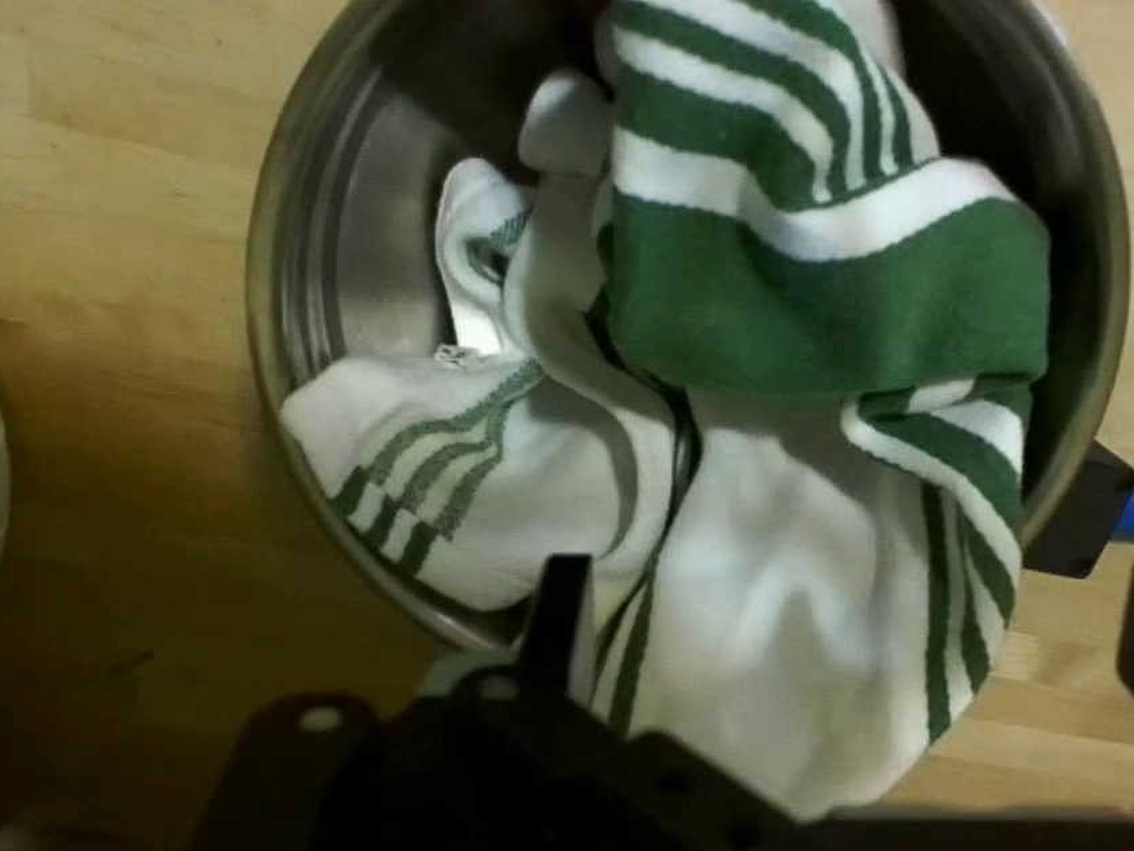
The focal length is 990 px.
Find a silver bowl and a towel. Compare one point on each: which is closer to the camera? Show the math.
Silver bowl: at (424, 72), depth ≈ 26.3 cm
Towel: at (730, 416), depth ≈ 29.3 cm
Depths: 26.3 < 29.3
Closer to the camera: silver bowl
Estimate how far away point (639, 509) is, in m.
0.281
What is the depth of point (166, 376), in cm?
35.6
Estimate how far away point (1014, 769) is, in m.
0.460
